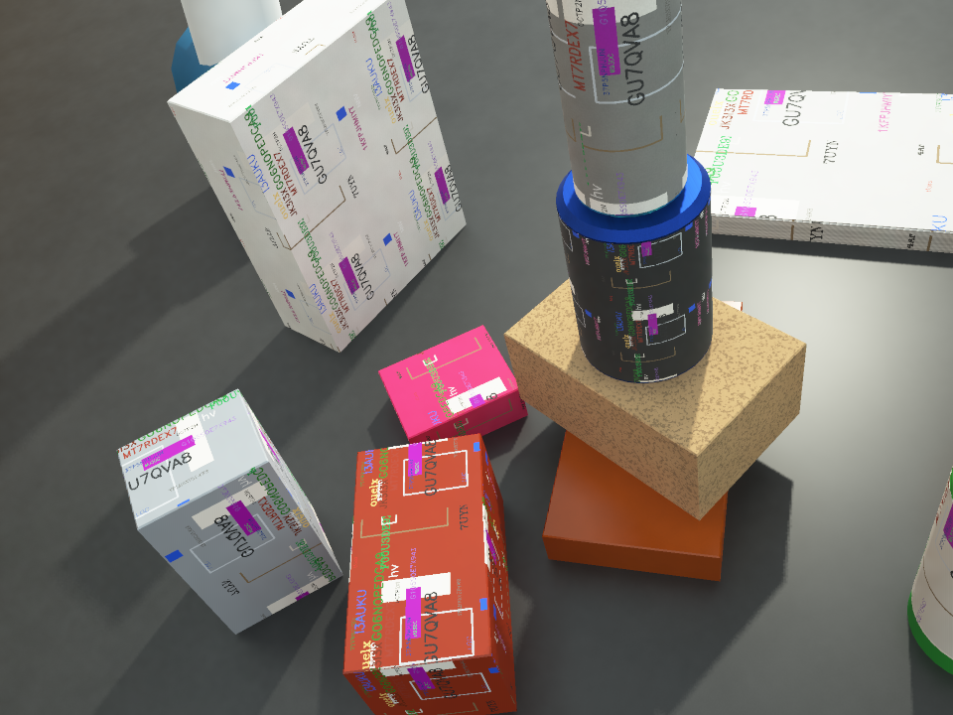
closest to lens, the spot at pixel (897,116) or the box @ (429,583) = box @ (429,583)
closest to lens, the spot at pixel (35,48) or the spot at pixel (705,419) = spot at pixel (705,419)
closest to lens, the spot at pixel (789,136) or the spot at pixel (365,444) = spot at pixel (365,444)
closest to lens, the spot at pixel (434,556) or the spot at pixel (695,84) = spot at pixel (434,556)
